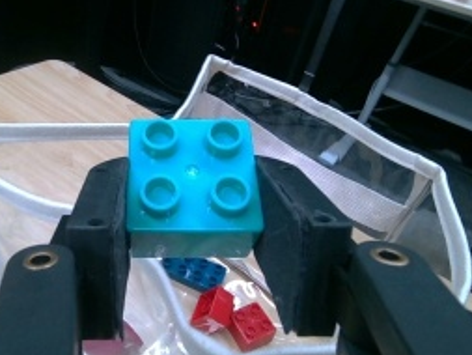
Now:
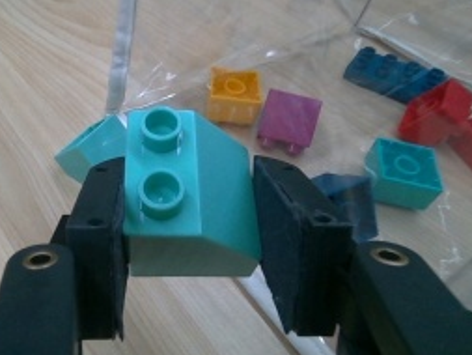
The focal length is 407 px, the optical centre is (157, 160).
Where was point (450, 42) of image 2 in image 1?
hidden
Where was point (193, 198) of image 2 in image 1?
moved
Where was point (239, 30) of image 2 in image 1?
hidden
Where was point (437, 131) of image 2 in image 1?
[214, 323]
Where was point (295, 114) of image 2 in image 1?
hidden
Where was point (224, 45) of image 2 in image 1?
hidden
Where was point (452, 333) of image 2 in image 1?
on the gripper
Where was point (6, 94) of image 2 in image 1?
out of view
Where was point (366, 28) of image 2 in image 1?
hidden
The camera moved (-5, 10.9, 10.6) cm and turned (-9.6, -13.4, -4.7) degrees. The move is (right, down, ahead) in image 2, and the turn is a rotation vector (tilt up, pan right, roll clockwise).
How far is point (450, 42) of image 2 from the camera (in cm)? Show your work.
Same point in image 1: hidden, so can't triangulate
Depth by eye ≈ 34.5 cm
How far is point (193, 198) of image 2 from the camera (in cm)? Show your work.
Same point in image 1: it moved, so can't triangulate
Depth by eye ≈ 8.9 cm
